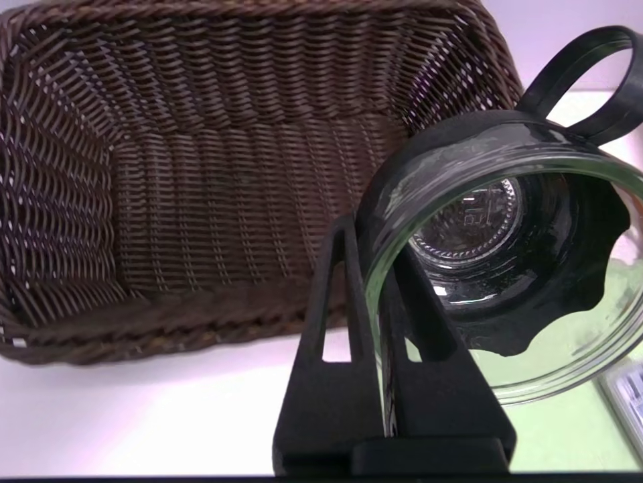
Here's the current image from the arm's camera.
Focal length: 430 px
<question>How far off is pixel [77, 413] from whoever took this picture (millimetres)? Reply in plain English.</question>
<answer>Pixel [77, 413] sits 281 millimetres from the camera.</answer>
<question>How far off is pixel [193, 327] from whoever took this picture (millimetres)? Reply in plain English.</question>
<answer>Pixel [193, 327] sits 205 millimetres from the camera.</answer>
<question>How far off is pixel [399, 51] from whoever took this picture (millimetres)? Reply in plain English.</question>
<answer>Pixel [399, 51] sits 299 millimetres from the camera.</answer>
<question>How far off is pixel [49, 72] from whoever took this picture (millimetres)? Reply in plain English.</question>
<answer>Pixel [49, 72] sits 260 millimetres from the camera.</answer>
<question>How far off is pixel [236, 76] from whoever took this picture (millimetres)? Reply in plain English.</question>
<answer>Pixel [236, 76] sits 299 millimetres from the camera.</answer>
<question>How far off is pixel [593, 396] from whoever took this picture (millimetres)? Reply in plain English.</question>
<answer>Pixel [593, 396] sits 303 millimetres from the camera.</answer>
